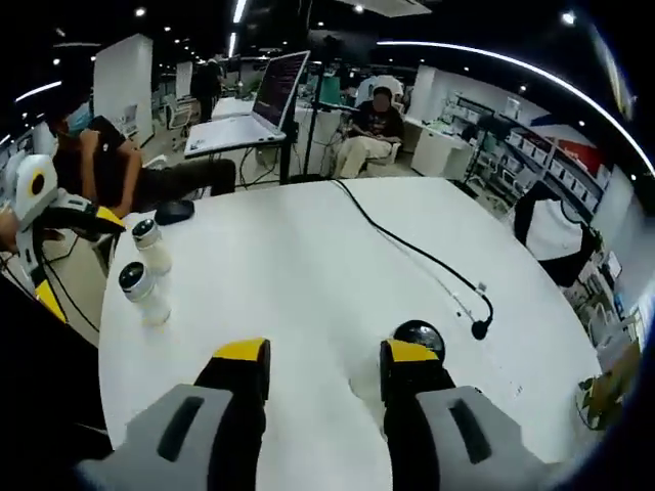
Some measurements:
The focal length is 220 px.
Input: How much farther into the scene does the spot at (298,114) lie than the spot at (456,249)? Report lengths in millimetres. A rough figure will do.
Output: 1225 mm.
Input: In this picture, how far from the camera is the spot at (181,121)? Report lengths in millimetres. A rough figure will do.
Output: 2428 mm.
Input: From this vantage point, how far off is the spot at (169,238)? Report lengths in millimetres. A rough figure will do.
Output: 344 mm.
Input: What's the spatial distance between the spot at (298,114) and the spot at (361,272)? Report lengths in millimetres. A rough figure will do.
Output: 1841 mm.
